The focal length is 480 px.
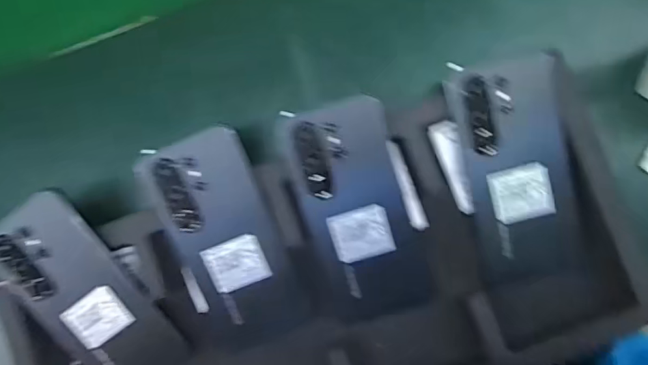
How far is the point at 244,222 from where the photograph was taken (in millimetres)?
373

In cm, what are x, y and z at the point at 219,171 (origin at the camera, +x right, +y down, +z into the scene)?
(-7.9, -0.8, 36.6)

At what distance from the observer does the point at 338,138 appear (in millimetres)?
354

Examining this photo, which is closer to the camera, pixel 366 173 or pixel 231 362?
pixel 366 173

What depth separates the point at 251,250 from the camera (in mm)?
374

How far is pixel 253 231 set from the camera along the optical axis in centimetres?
37.4

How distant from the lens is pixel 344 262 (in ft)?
1.213

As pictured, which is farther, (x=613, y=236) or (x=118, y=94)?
(x=118, y=94)

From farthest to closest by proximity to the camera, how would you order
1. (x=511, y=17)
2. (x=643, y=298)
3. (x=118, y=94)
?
(x=118, y=94), (x=511, y=17), (x=643, y=298)

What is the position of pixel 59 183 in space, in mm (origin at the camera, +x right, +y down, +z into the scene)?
(-324, 1, 605)

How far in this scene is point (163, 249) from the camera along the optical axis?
1.246ft

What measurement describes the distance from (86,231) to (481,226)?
304 millimetres

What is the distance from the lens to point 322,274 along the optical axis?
373 mm

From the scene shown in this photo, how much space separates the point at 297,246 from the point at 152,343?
14.3 centimetres

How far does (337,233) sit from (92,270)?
0.192 meters

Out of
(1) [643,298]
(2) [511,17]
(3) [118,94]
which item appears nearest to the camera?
(1) [643,298]

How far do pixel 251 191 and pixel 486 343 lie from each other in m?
0.213

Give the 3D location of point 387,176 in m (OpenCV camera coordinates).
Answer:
(0.049, -0.004, 0.358)

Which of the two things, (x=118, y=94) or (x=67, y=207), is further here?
(x=118, y=94)

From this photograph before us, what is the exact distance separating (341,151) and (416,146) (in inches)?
2.33

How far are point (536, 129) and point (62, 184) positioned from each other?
0.551m

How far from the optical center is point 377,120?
349 millimetres

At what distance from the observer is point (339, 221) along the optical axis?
1.194 feet
